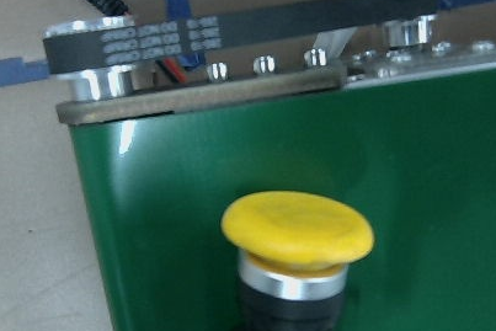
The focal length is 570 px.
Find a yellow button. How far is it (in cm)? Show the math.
Position in the image: (298, 230)
Endpoints: (223, 230), (372, 230)
Apparent span = 372 - 223 = 149 px
Physical span ≈ 4.1 cm
Distance from the camera = focal length * physical span / apparent span = 570 * 4.1 / 149 = 15.7 cm
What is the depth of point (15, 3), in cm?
21.4
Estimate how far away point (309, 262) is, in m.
0.147
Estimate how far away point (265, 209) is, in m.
0.157
